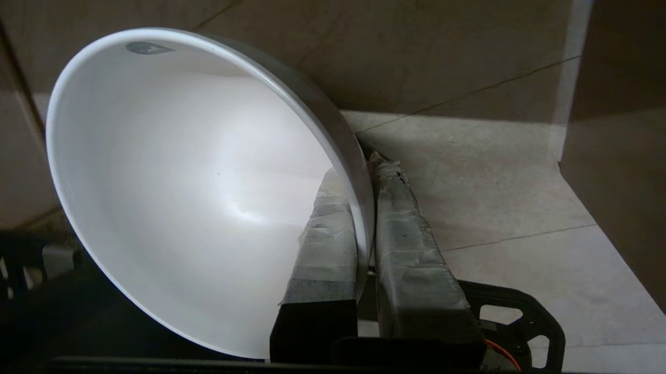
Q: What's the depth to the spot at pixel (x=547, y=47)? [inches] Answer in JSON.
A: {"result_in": 22.5}
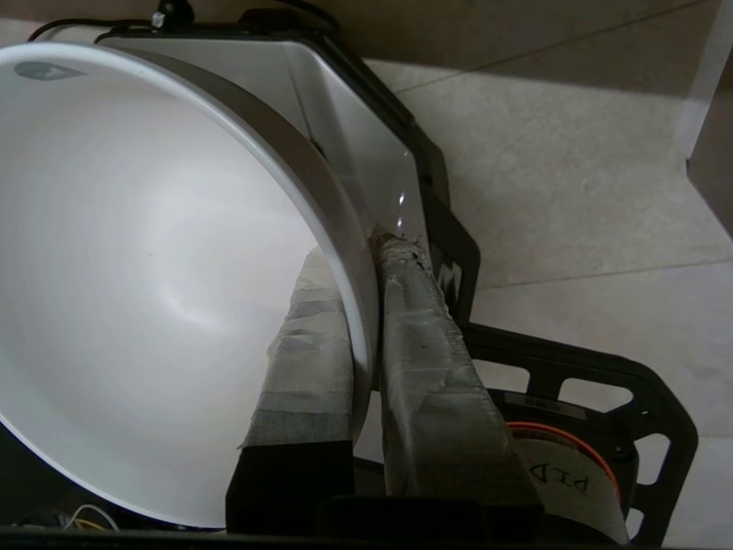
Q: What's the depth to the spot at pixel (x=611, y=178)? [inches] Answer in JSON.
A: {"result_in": 27.6}
